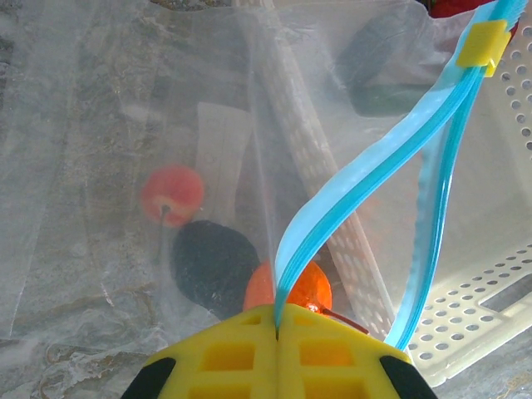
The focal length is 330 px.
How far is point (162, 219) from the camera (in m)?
0.256
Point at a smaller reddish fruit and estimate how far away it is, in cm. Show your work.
Location: (172, 191)
Opposite edges: (144, 184), (201, 204)
Size in pixels = sqrt((201 - 144)**2 + (204 - 184)**2) = 60 px
Physical size ~ 4.7 cm
Depth = focal length * physical size / size in pixels = 330 * 4.7 / 60 = 25.9 cm
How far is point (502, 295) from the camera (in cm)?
26.3
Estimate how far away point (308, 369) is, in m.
0.061
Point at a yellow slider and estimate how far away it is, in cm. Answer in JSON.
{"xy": [485, 43], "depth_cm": 8.9}
